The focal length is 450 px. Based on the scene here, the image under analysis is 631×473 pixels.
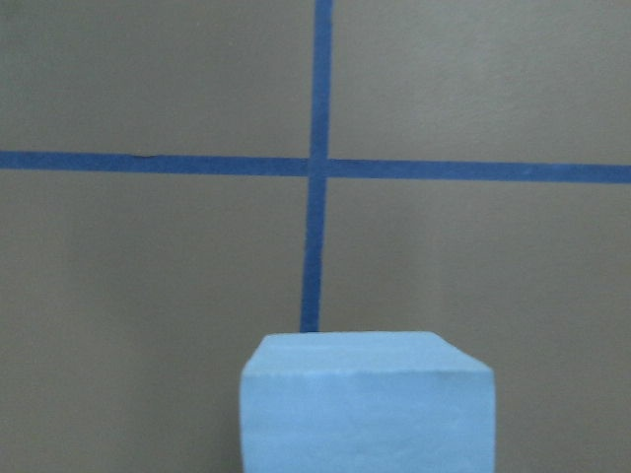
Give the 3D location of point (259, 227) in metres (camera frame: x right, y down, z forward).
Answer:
(-0.030, -0.004, 0.241)

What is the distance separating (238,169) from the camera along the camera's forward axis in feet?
0.801

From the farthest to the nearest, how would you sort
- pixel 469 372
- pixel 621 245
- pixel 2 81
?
pixel 2 81
pixel 621 245
pixel 469 372

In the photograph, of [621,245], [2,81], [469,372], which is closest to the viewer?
[469,372]

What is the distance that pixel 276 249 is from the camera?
23.9cm

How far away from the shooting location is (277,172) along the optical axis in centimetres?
24.3

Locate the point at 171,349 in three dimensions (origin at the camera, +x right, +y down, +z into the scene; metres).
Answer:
(-0.075, 0.060, 0.236)

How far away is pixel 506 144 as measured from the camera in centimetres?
24.0

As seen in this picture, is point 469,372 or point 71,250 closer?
point 469,372

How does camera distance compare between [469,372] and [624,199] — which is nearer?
[469,372]

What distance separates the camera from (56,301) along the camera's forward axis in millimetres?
241

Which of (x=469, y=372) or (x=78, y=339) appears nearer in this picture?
(x=469, y=372)

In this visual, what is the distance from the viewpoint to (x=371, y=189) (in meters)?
0.240

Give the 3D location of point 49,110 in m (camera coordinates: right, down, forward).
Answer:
(-0.147, -0.069, 0.251)

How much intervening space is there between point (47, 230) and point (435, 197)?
0.682 ft

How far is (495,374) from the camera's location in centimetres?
22.9

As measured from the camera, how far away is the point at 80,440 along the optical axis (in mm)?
234

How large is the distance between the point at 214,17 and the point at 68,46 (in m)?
0.084

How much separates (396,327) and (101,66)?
0.215 metres

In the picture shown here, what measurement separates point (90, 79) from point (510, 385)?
27.7cm

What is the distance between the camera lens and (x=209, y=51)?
9.86 inches

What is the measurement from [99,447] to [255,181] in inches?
6.27

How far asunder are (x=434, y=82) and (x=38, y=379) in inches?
10.31
